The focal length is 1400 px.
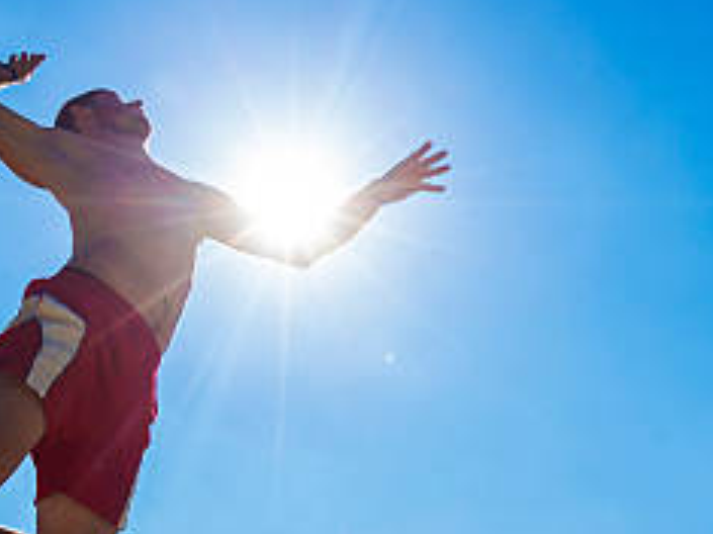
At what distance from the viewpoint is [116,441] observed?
273 inches

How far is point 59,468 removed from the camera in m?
6.80

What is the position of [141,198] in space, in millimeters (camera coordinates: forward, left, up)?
(7245, 1121, 353)

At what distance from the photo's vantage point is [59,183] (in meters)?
7.01

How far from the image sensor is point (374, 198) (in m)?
7.90

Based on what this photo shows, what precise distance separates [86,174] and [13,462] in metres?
1.60

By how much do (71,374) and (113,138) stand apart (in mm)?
1454

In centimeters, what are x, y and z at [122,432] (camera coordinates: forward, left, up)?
(697, 116, -82)

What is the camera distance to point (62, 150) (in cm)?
699

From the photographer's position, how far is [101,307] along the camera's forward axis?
6.80m

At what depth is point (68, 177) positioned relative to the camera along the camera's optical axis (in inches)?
276

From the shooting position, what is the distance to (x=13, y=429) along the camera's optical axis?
6.26 m

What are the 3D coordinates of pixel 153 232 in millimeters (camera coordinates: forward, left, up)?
(7214, 1052, 179)

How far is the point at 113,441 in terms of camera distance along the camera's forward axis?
692 centimetres
